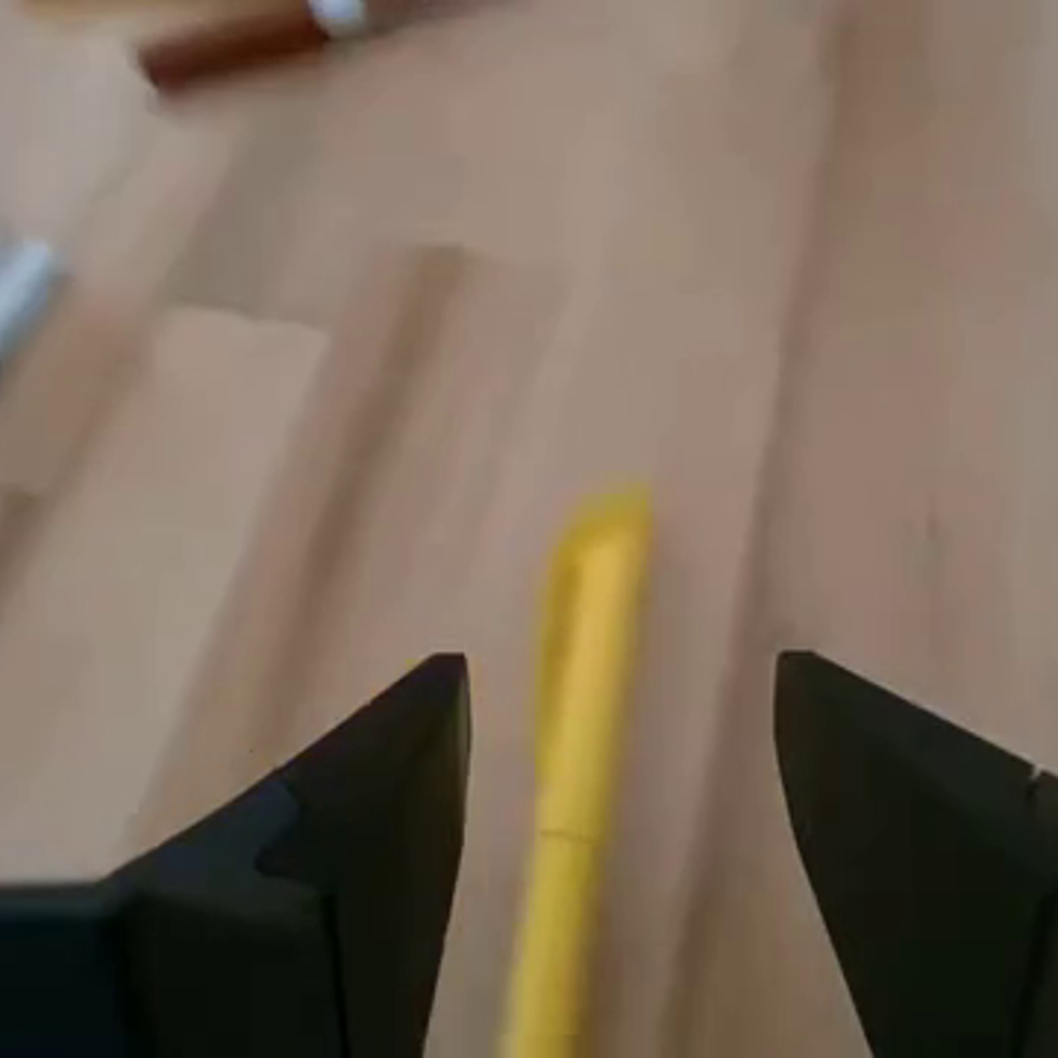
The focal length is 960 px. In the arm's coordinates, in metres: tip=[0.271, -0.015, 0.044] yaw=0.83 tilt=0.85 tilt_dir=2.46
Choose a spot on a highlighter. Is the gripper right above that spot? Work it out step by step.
Highlighter: at (580, 771)
Going straight down, the gripper lands at: (628, 808)
Error right in the image ≈ -0.008 m
Error up in the image ≈ 0.004 m
Image right, in the arm's axes = (cos(yaw), sin(yaw)) = (cos(0.83), sin(0.83)) = (0.675, 0.738)
Image up, in the arm's axes = (-sin(yaw), cos(yaw)) = (-0.738, 0.675)
Move = error right * image right + error up * image up = -0.008 * (0.675, 0.738) + 0.004 * (-0.738, 0.675) = (-0.008, -0.003) m
Goal = tip + move = (0.271, -0.015) + (-0.008, -0.003) = (0.263, -0.018) m
Length of the move = sqrt((-0.008)^2 + (-0.003)^2) = 0.009 m
Lined up (within 0.02 m)? 0.009 < 0.02, so yes
